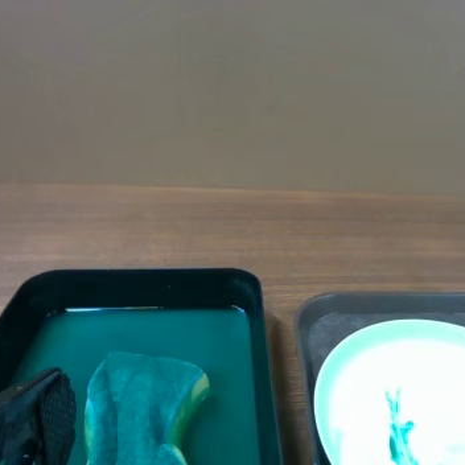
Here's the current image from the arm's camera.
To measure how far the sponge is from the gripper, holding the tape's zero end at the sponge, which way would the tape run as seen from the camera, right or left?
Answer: right
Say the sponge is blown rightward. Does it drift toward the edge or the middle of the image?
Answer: the middle
